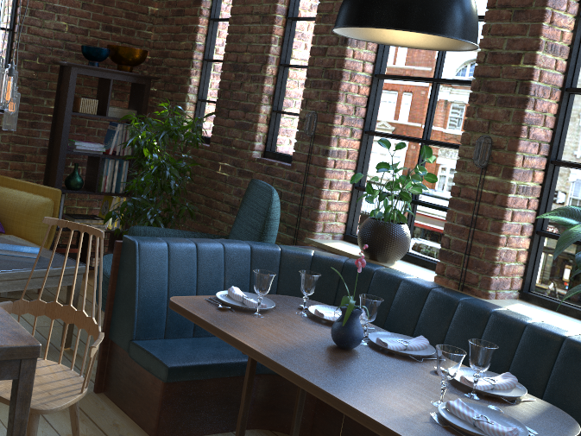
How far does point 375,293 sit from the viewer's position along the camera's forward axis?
3.96m

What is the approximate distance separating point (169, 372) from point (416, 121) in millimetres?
2067

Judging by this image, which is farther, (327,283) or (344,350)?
(327,283)

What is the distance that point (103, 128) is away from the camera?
609 cm

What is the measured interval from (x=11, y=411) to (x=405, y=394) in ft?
4.24

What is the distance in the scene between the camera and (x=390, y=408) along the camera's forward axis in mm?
2508

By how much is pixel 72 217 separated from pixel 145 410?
2681 mm

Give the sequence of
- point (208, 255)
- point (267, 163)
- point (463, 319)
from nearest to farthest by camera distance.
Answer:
point (463, 319)
point (208, 255)
point (267, 163)

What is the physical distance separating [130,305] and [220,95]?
7.36 ft

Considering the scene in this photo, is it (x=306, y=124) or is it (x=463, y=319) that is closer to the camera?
(x=463, y=319)

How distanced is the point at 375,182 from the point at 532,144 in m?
0.95

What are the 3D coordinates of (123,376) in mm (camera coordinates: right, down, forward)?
(-803, 771, 3650)

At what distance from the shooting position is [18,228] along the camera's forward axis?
204 inches

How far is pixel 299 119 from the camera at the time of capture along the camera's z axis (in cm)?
476

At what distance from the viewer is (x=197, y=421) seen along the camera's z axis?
353 centimetres

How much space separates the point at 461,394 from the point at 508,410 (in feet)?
0.52

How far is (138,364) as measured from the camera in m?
3.55

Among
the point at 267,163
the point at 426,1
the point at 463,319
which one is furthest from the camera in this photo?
the point at 267,163

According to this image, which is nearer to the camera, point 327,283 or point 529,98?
point 529,98

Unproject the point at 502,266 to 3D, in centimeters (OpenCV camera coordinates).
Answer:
(98, 22, 374)

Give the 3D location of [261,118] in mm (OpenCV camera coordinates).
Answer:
(-198, -666, 5098)

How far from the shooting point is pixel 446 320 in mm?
3645

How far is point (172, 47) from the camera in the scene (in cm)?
594
